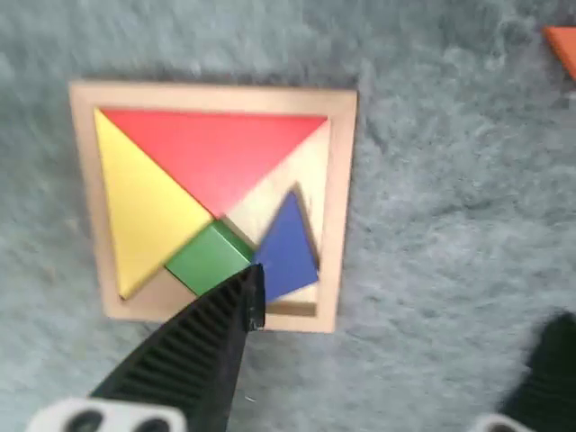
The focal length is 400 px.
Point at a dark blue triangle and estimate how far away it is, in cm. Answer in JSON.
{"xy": [288, 247], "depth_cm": 19.3}
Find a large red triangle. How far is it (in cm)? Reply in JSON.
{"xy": [217, 148], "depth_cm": 17.5}
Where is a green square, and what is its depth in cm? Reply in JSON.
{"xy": [209, 259], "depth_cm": 19.5}
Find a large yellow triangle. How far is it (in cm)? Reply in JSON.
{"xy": [145, 217], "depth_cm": 19.0}
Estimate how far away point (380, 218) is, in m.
0.194
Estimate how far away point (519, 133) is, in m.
0.174
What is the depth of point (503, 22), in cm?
15.7
